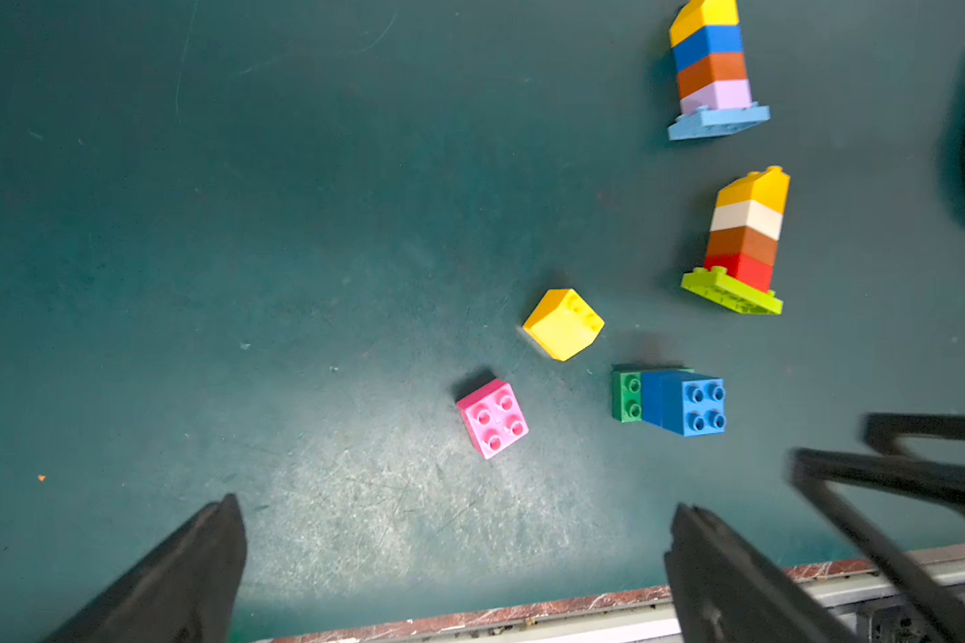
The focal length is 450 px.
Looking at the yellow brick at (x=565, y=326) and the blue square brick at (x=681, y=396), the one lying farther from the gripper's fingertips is the blue square brick.
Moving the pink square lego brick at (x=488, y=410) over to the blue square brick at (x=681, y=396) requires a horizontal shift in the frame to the right.
